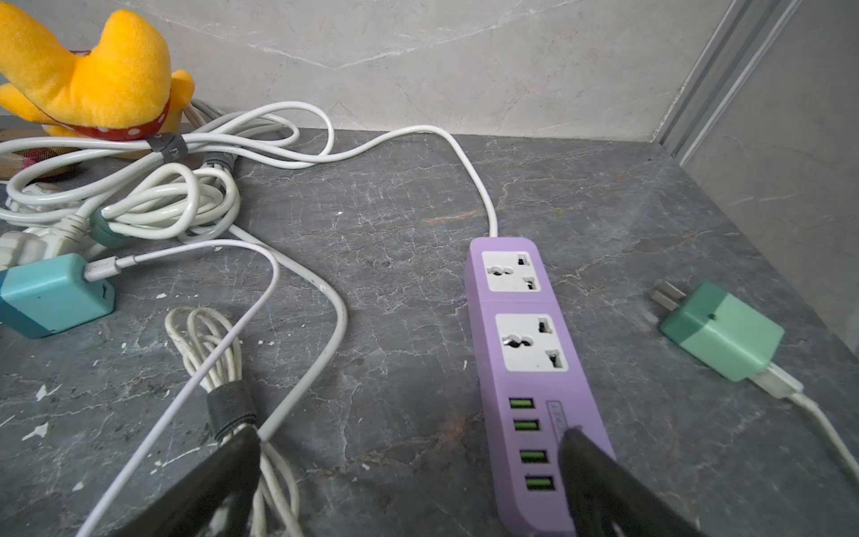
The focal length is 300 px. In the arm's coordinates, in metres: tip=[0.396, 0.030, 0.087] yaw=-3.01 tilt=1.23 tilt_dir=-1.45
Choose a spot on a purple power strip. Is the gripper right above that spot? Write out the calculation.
Purple power strip: at (535, 392)
Going straight down, the gripper lands at: (412, 491)
Offset right in the image: about 0.062 m
Offset up in the image: about 0.035 m
Image right, in the arm's axes = (cos(yaw), sin(yaw)) = (cos(-3.01), sin(-3.01)) = (-0.991, -0.131)
Image up, in the arm's axes = (-sin(yaw), cos(yaw)) = (0.131, -0.991)
Move = offset right * image right + offset up * image up = 0.062 * (-0.991, -0.131) + 0.035 * (0.131, -0.991) = (-0.057, -0.043) m
New position = tip + move = (0.396, 0.030) + (-0.057, -0.043) = (0.339, -0.013) m
Distance to move = sqrt((-0.057)^2 + (-0.043)^2) = 0.071 m
Lined up (within 0.02 m)? 0.071 >= 0.02, so no
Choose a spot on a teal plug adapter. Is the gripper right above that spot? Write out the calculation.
Teal plug adapter: at (78, 297)
Going straight down, the gripper lands at: (412, 491)
Offset right in the image: about -0.214 m
Offset up in the image: about 0.089 m
Image right, in the arm's axes = (cos(yaw), sin(yaw)) = (cos(-3.01), sin(-3.01)) = (-0.991, -0.131)
Image up, in the arm's axes = (-sin(yaw), cos(yaw)) = (0.131, -0.991)
Move = offset right * image right + offset up * image up = -0.214 * (-0.991, -0.131) + 0.089 * (0.131, -0.991) = (0.224, -0.060) m
New position = tip + move = (0.396, 0.030) + (0.224, -0.060) = (0.620, -0.030) m
Distance to move = sqrt(0.224^2 + (-0.060)^2) = 0.232 m
Lined up (within 0.02 m)? 0.232 >= 0.02, so no
